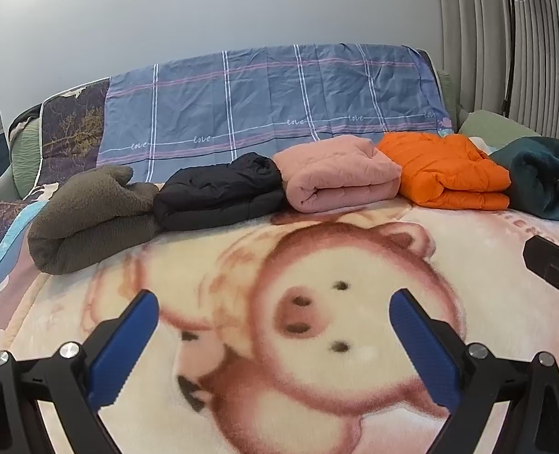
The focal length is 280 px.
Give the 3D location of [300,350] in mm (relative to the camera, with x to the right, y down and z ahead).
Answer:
(22, 128, 273)

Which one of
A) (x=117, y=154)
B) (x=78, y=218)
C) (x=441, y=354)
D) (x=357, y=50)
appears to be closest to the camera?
(x=441, y=354)

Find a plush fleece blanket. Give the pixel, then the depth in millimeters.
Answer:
(365, 425), 197 millimeters

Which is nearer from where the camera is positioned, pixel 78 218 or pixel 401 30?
pixel 78 218

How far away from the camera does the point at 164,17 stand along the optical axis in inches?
38.88

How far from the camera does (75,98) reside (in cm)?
97.8

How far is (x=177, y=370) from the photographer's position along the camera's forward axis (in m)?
0.255

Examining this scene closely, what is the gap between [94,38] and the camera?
94.9 centimetres

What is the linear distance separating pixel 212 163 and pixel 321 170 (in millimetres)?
627

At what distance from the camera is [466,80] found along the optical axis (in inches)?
47.19

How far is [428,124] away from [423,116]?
41 mm

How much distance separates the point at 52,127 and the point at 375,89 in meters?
1.533

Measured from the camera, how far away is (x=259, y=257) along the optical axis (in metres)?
0.405

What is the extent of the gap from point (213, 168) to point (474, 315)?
1.760 ft

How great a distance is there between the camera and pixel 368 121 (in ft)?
3.550

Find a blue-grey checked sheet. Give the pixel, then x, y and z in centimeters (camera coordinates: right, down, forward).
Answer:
[273, 93], at (-2.4, -54.6, 107.0)

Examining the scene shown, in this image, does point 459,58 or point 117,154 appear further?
point 459,58

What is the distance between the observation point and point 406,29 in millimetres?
1197

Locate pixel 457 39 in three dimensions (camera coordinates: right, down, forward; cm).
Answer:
(107.0, -107.9, 114.7)
